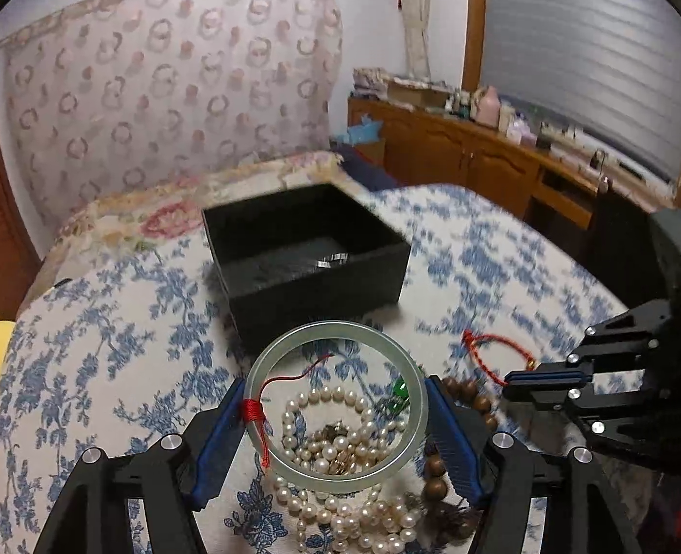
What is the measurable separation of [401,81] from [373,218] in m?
1.733

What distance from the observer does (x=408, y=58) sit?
5.555 feet

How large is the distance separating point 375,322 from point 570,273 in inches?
10.78

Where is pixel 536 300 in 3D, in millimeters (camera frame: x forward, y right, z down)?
(250, 194, 19)

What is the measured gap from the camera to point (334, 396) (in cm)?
17.0

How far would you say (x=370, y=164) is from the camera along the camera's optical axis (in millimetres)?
1287

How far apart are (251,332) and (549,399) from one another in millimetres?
188

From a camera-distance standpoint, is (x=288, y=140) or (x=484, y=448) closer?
(x=484, y=448)

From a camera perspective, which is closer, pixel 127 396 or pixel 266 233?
pixel 127 396

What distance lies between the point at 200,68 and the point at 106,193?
100.0 centimetres

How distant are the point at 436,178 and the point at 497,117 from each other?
0.527m

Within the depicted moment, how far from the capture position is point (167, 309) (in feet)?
0.732

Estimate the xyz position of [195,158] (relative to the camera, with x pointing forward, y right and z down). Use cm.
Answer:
(172.5, -95.5, -81.4)

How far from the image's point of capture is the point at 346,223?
27.8cm

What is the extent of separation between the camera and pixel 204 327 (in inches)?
8.30

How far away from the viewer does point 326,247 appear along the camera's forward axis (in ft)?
0.971

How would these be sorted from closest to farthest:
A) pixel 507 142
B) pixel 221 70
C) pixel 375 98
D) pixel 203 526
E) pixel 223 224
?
pixel 203 526
pixel 223 224
pixel 507 142
pixel 221 70
pixel 375 98

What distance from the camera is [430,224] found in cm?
34.7

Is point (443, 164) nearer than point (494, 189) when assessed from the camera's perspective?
No

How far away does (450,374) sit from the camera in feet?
0.611

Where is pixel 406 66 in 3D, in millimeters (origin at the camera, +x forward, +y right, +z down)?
(1789, 486, -1583)

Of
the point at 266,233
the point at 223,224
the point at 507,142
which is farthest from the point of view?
the point at 507,142

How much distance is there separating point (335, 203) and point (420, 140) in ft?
5.113
